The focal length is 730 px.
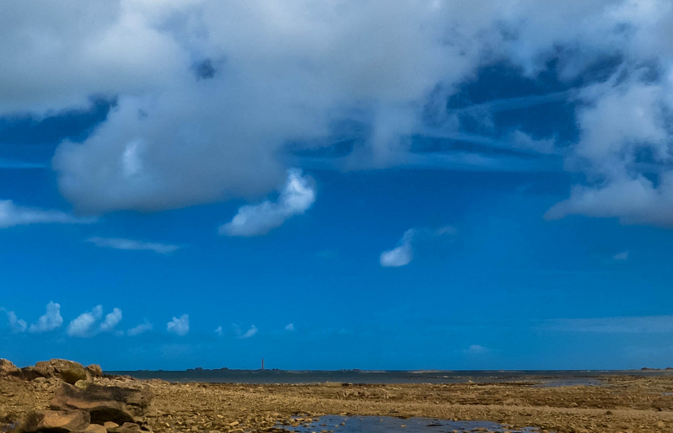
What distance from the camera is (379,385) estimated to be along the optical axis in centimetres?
5861

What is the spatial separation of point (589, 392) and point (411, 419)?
21.5 meters

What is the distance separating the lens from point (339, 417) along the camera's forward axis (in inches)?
1042

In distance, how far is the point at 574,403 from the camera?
111 ft

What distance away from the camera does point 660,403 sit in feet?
108

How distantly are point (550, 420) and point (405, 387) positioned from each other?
28.5 m

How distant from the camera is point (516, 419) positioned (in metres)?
25.8

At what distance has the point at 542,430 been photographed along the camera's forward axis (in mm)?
22482

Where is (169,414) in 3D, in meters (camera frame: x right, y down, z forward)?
(-5.40, 6.42, 22.76)

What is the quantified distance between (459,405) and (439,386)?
23083 millimetres

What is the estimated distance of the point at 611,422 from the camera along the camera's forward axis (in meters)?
24.3

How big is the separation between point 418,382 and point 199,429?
5389 centimetres

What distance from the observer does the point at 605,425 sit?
912 inches

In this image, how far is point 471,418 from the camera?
26.5m

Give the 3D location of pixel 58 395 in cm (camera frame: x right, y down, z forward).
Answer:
(-691, 448, 1725)

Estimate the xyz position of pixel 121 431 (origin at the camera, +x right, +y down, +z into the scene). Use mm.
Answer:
(-4758, 4775, 15454)
